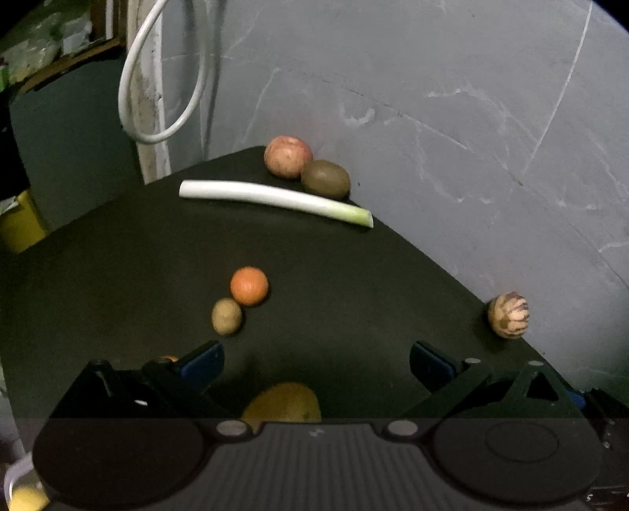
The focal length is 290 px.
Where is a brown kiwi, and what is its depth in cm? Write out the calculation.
Pixel: (324, 178)
Endpoints: (302, 172), (350, 185)
Apparent size = √((350 - 302)² + (185 - 172)²) = 50 px
Real size ≈ 6.5 cm
Distance = focal length · real size / apparent size = 290 · 6.5 / 50 = 37.7 cm
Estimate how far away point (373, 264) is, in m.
0.325
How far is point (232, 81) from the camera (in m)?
0.447
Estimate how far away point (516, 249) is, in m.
0.265
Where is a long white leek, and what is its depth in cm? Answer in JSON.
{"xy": [228, 190], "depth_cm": 33.8}
